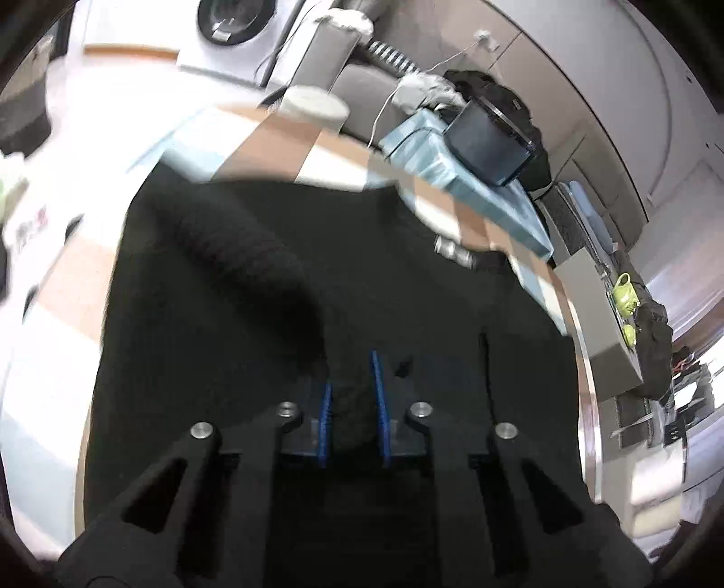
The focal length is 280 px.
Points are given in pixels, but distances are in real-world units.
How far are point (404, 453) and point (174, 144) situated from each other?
298 mm

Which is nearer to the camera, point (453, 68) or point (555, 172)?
point (453, 68)

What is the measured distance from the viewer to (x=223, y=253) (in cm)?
13.9

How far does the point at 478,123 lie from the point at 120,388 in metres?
1.052

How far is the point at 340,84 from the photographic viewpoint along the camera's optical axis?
1.173 m

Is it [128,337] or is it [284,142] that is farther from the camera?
[284,142]

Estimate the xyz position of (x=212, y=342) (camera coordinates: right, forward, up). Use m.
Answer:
(-0.068, 0.124, -0.027)

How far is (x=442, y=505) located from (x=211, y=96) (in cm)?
186.1

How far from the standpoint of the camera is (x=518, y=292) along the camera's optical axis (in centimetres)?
32.5

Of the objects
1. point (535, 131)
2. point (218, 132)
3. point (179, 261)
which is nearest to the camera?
point (179, 261)

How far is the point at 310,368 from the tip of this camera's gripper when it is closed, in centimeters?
2.0

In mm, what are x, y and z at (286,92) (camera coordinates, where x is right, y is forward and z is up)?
(-300, 1040, 894)

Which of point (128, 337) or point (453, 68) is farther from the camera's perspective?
point (453, 68)

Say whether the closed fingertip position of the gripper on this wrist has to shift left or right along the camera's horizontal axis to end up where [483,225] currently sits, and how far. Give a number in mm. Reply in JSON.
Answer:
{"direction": "right", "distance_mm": 212}

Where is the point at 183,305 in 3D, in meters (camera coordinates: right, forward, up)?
(-0.087, 0.126, -0.009)

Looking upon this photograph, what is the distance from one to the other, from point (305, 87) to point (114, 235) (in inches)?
55.72

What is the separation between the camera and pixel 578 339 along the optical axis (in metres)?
0.425

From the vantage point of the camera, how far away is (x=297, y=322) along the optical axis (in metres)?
0.141

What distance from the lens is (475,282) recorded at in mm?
281

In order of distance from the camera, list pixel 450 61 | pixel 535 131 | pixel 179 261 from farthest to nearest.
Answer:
pixel 450 61 → pixel 535 131 → pixel 179 261

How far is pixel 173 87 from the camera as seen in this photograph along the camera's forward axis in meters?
1.121

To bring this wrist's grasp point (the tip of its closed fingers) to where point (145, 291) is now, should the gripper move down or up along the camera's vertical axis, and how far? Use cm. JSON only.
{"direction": "up", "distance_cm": 3.3}

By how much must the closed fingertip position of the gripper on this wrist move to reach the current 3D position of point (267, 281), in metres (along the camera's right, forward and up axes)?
(-0.044, 0.011, 0.038)

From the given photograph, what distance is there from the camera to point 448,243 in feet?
0.993

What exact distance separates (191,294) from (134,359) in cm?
4.7

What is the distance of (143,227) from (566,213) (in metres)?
2.945

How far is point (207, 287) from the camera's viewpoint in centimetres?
13.5
